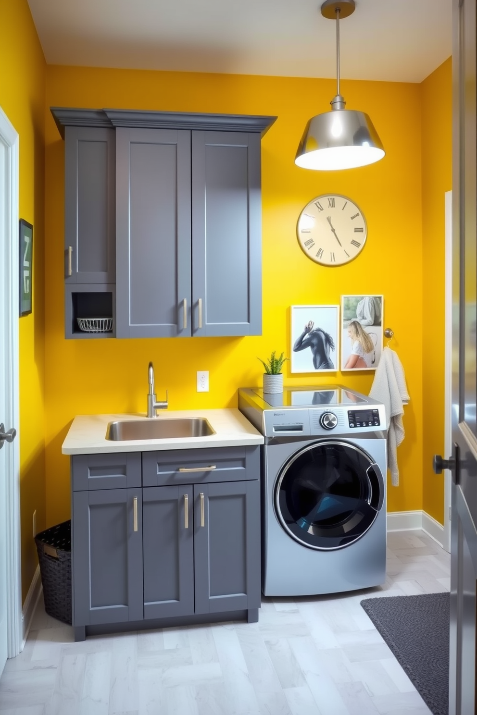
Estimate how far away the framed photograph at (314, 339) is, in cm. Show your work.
Endpoints: (314, 305), (314, 372)
Actual size ≈ 38.7 cm
Size in the image = 372 - 305 = 67 px
Focal length ≈ 620 px
Depth = focal length × actual size / size in the image = 620 × 38.7 / 67 = 358.1 cm
